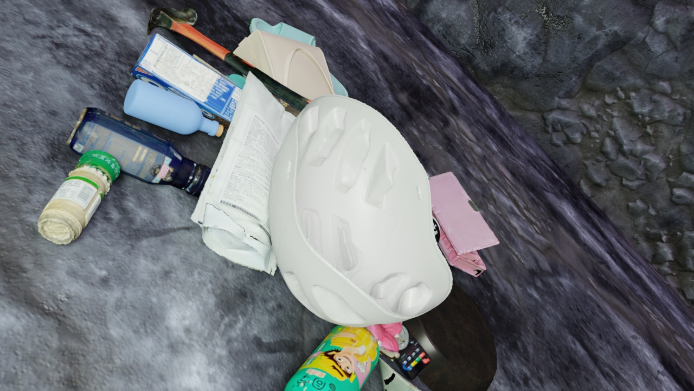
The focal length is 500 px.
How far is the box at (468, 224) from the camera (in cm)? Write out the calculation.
Edge pixels: (429, 180), (486, 270)
Real size ≈ 21.2 cm
Size in pixels = sqrt((486 - 429)^2 + (270 - 180)^2) = 107 px
Depth = focal length * real size / size in pixels = 500 * 21.2 / 107 = 99.1 cm
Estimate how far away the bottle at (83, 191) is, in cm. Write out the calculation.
Edge pixels: (110, 154), (48, 240)
Real size ≈ 10.6 cm
Size in pixels = sqrt((110 - 48)^2 + (240 - 154)^2) = 106 px
Depth = focal length * real size / size in pixels = 500 * 10.6 / 106 = 50.0 cm
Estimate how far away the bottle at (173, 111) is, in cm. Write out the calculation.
Edge pixels: (126, 94), (223, 132)
Real size ≈ 14.1 cm
Size in pixels = sqrt((223 - 126)^2 + (132 - 94)^2) = 104 px
Depth = focal length * real size / size in pixels = 500 * 14.1 / 104 = 67.8 cm
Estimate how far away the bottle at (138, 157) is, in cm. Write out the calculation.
Edge pixels: (76, 124), (204, 184)
Real size ≈ 16.6 cm
Size in pixels = sqrt((204 - 76)^2 + (184 - 124)^2) = 141 px
Depth = focal length * real size / size in pixels = 500 * 16.6 / 141 = 58.9 cm
